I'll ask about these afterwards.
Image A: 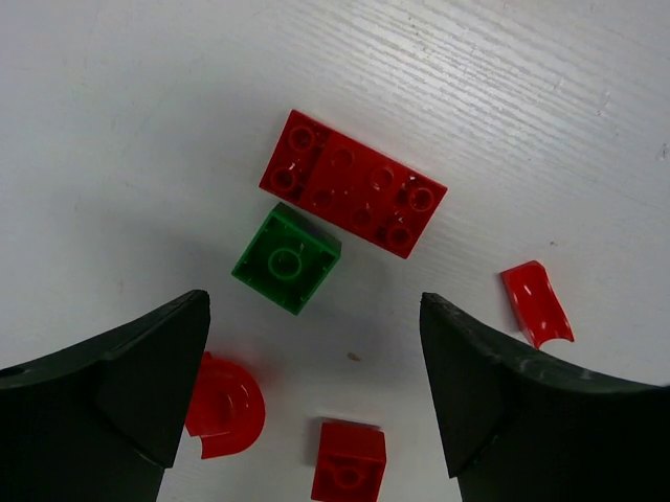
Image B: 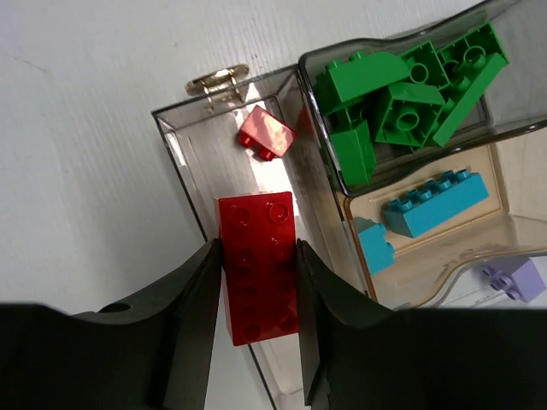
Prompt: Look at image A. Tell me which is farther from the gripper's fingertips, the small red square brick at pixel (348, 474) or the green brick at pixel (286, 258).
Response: The small red square brick.

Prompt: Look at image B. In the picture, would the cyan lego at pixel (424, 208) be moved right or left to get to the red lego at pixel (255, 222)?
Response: Left.

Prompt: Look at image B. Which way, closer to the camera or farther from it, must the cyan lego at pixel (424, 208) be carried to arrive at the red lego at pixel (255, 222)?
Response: Closer.

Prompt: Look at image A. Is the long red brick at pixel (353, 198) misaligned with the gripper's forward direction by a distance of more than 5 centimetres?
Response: Nope.

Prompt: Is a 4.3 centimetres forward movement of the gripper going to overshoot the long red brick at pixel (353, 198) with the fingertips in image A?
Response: Yep.

